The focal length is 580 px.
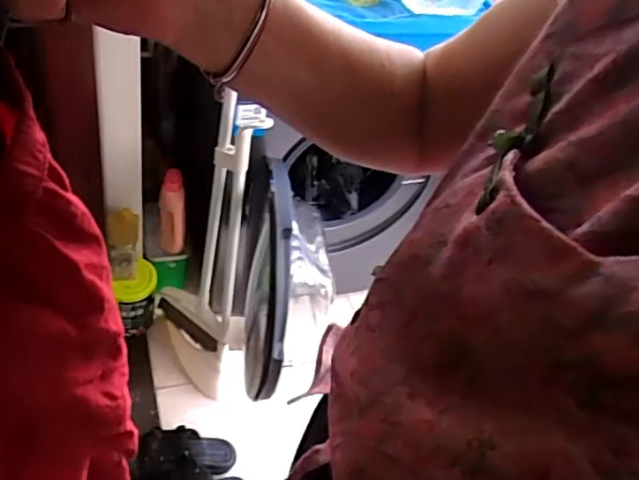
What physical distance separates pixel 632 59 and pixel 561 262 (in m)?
0.086

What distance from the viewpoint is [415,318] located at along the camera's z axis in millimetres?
293

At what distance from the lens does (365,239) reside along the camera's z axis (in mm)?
1609

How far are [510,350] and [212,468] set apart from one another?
1207 millimetres

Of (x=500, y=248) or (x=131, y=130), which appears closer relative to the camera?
(x=500, y=248)

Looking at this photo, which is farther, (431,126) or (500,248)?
(431,126)

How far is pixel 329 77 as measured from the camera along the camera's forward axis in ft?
1.103

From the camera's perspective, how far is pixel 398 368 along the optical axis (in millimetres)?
305

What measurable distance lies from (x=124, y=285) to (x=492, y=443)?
1.279 metres

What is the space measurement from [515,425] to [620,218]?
0.273 ft

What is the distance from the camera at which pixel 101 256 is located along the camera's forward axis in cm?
31.1

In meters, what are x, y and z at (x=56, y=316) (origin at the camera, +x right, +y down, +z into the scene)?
(-0.132, 0.038, 0.281)

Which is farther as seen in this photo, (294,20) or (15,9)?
(294,20)

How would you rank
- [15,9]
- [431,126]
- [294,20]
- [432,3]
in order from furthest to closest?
1. [432,3]
2. [431,126]
3. [294,20]
4. [15,9]

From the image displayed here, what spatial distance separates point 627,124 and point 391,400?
15.8 centimetres

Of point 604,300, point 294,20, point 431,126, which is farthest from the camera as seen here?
point 431,126

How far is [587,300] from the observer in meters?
0.201

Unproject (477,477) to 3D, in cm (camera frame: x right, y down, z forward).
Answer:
(5.5, 8.5, 23.6)

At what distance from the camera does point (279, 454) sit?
1.376m

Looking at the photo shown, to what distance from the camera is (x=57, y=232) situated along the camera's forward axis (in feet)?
0.912

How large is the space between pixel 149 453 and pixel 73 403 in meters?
1.011

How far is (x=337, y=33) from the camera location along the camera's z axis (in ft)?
1.097

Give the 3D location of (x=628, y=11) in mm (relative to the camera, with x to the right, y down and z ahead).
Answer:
(122, -93, 249)
